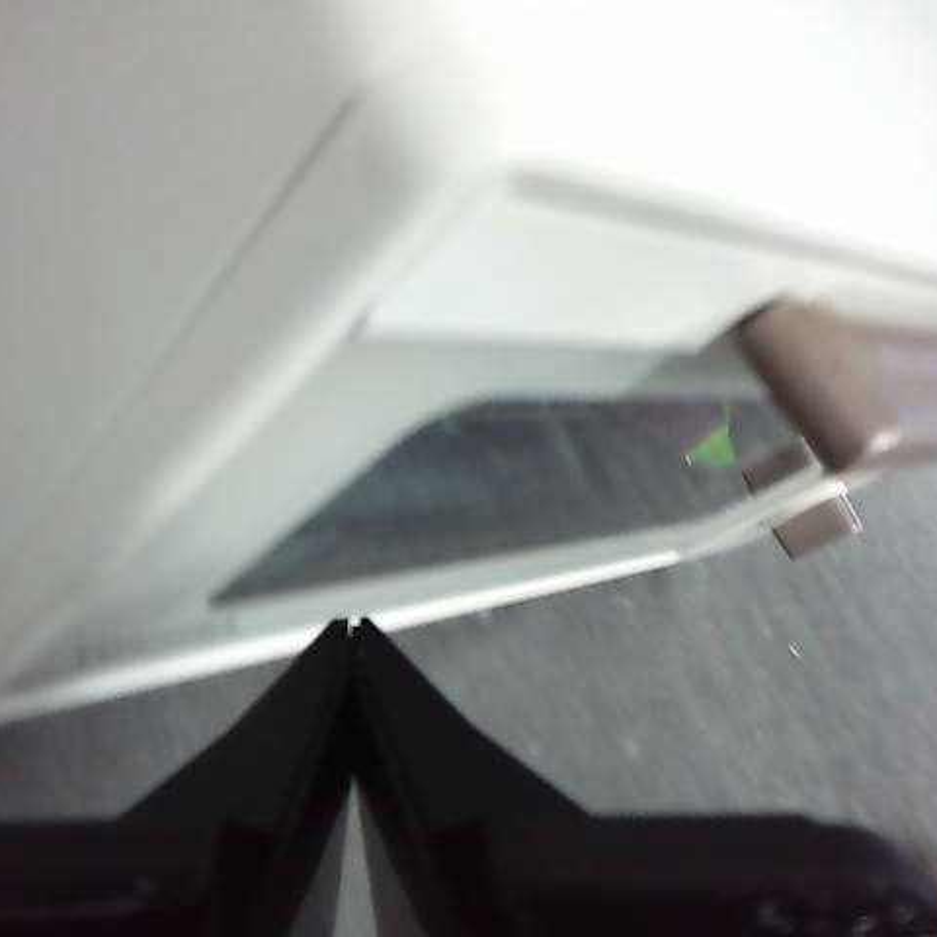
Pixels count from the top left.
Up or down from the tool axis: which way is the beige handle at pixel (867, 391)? up
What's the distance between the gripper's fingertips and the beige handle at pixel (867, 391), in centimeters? ~8.5 centimetres
